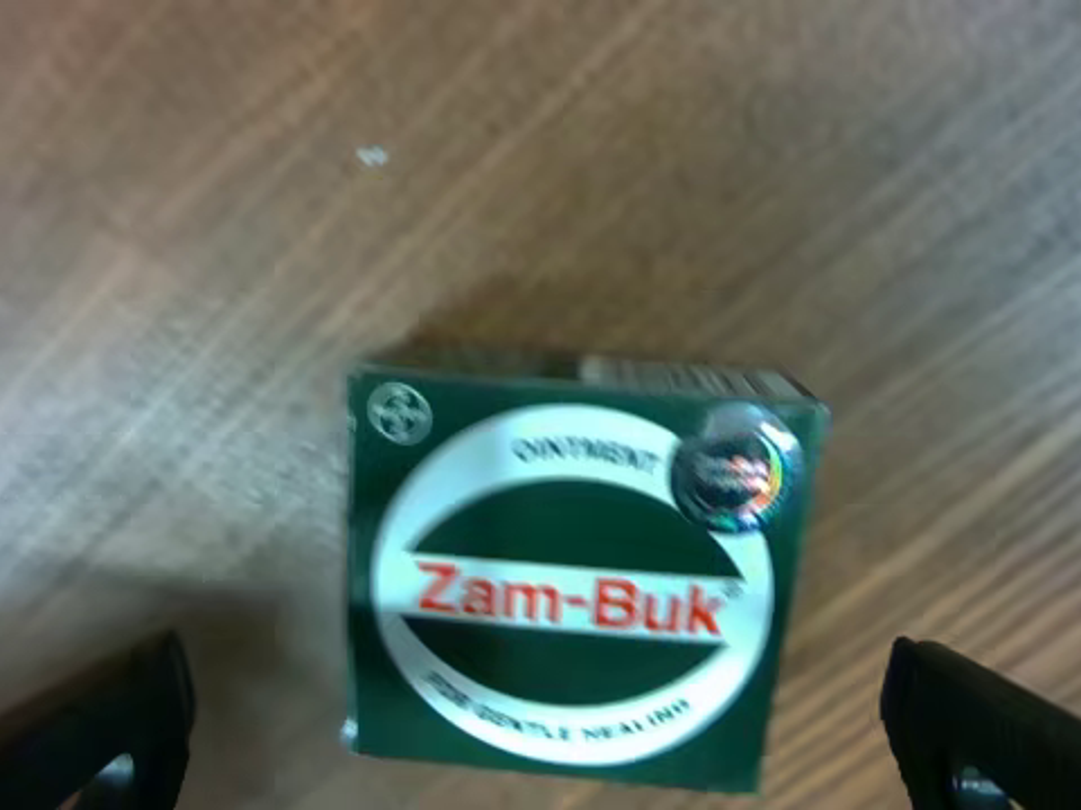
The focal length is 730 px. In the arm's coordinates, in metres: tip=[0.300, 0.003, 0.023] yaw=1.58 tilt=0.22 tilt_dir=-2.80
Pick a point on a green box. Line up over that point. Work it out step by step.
Green box: pixel (579, 502)
Going straight down, the gripper lands at: (560, 627)
Gap right in the image ~ 0.002 m
Gap up in the image ~ 0.019 m
Image right, in the arm's axes = (cos(yaw), sin(yaw)) = (cos(1.58), sin(1.58)) = (-0.009, 1.000)
Image up, in the arm's axes = (-sin(yaw), cos(yaw)) = (-1.000, -0.009)
Move = gap right * image right + gap up * image up = 0.002 * (-0.009, 1.000) + 0.019 * (-1.000, -0.009) = (-0.019, 0.002) m
Target = tip + move = (0.300, 0.003) + (-0.019, 0.002) = (0.281, 0.005) m
Length of the move = sqrt((-0.019)**2 + 0.002**2) = 0.019 m
Lined up to begin with (within 0.02 m)? 0.019 < 0.02, so yes
